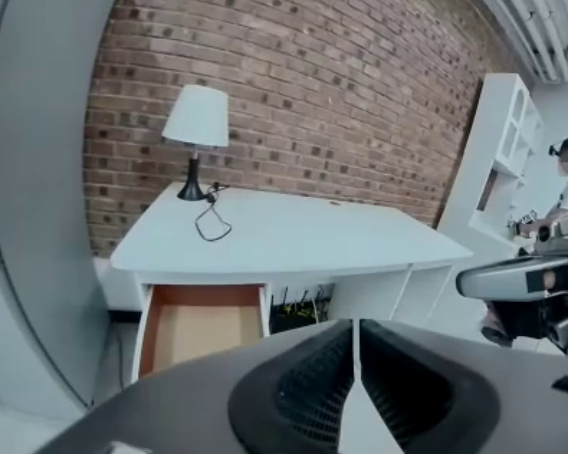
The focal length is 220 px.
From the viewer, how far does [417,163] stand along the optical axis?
1.213m

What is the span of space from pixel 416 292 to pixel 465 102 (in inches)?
57.21

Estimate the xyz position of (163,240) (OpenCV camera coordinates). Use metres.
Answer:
(-0.287, 0.034, 0.519)

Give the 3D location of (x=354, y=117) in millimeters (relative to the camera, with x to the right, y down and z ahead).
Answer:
(338, -572, 999)

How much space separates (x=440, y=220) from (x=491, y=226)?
49.5 centimetres

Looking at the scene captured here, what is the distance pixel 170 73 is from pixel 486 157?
1878 millimetres

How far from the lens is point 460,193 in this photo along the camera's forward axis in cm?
124.6

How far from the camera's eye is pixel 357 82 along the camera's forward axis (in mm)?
919

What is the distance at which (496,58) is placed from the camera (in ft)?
3.128

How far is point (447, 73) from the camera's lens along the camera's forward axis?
3.187ft

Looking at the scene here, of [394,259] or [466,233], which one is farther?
[466,233]

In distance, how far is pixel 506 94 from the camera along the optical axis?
32.51 inches

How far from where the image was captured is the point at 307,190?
1114 mm

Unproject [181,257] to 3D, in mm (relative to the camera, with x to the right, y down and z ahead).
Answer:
(-219, 66, 473)

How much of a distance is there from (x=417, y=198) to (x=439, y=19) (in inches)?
50.12

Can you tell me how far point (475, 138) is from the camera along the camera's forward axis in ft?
3.628

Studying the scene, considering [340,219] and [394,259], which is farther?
[340,219]

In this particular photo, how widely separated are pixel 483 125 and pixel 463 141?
22.0cm

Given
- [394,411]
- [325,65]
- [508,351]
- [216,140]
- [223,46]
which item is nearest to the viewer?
[508,351]

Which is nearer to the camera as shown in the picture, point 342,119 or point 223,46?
point 223,46

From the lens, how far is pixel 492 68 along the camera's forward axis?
99.3cm

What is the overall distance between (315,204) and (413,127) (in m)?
0.815

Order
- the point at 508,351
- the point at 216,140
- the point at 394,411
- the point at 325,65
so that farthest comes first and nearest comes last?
the point at 325,65 → the point at 216,140 → the point at 394,411 → the point at 508,351
